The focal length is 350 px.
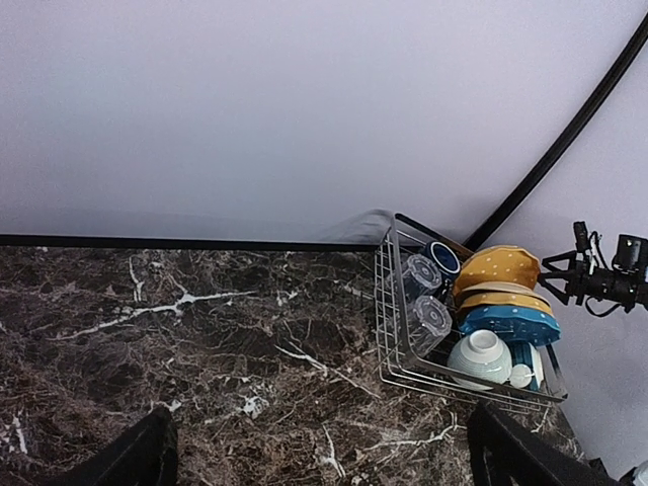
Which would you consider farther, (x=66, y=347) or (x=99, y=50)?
(x=66, y=347)

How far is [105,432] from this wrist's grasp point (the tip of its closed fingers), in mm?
311

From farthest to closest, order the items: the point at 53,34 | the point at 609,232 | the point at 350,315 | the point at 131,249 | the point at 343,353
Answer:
the point at 609,232 → the point at 350,315 → the point at 343,353 → the point at 131,249 → the point at 53,34

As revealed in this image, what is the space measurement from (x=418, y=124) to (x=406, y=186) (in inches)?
5.68

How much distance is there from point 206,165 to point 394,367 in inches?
15.92

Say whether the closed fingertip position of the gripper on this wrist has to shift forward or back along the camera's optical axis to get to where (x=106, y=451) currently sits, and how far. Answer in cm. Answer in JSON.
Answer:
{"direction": "back", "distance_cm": 2.9}

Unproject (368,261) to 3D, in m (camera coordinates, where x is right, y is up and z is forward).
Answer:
(0.103, -0.034, 0.673)

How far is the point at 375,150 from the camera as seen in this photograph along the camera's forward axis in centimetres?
53.2

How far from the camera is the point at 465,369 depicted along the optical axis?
477 mm

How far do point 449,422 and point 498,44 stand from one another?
60.7cm

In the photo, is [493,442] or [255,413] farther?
[255,413]

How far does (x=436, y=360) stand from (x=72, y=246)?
1.960 feet

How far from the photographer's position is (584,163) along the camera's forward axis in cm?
67.8

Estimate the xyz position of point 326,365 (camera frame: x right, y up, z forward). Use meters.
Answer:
(0.015, -0.167, 0.463)

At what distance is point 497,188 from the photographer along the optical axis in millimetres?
789

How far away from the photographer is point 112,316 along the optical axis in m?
0.362

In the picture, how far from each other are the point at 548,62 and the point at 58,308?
876 millimetres

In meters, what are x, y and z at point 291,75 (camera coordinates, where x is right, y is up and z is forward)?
(-0.029, 0.201, 0.380)

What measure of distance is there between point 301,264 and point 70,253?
0.361 metres

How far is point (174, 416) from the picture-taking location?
0.322 meters

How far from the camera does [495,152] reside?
0.660 metres

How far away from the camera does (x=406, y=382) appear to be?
502 mm

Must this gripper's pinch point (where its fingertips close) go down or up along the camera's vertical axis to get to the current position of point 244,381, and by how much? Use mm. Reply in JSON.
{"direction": "down", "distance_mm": 111}

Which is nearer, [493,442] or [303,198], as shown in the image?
[493,442]

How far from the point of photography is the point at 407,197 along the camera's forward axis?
2.185ft

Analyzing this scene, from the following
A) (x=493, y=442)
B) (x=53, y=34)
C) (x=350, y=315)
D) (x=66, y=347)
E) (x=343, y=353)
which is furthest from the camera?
(x=350, y=315)

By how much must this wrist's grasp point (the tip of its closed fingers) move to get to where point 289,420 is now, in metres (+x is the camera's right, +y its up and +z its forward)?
(-0.034, -0.158, 0.288)
